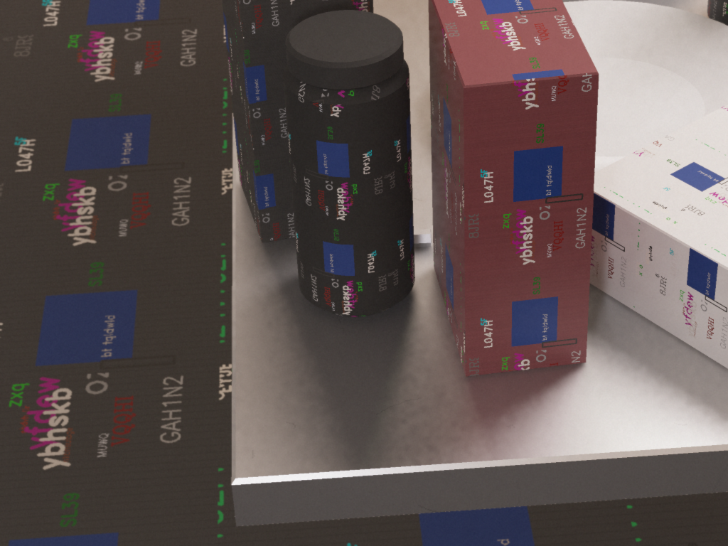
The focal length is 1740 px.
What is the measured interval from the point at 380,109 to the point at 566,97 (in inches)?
3.83

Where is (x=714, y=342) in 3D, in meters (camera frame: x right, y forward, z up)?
(0.169, 0.839, -0.033)

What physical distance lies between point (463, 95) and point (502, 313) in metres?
0.12

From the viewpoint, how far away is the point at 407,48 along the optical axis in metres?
1.11

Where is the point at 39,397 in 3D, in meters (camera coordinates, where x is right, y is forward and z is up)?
(-0.337, 1.806, -0.129)

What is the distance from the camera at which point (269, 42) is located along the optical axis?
0.87 meters

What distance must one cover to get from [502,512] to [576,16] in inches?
26.13

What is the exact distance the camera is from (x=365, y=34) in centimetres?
81.9

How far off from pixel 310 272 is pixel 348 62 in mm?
125

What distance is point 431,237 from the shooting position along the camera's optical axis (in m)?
0.94

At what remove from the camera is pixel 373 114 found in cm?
81.2

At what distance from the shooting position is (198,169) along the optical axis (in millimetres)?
2152

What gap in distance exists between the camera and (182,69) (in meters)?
2.36

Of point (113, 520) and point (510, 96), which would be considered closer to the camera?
point (510, 96)

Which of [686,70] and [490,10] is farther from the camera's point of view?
[686,70]

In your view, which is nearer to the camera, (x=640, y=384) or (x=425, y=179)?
(x=640, y=384)

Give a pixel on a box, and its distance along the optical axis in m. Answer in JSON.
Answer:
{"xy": [512, 180], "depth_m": 0.780}

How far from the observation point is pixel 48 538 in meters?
1.64
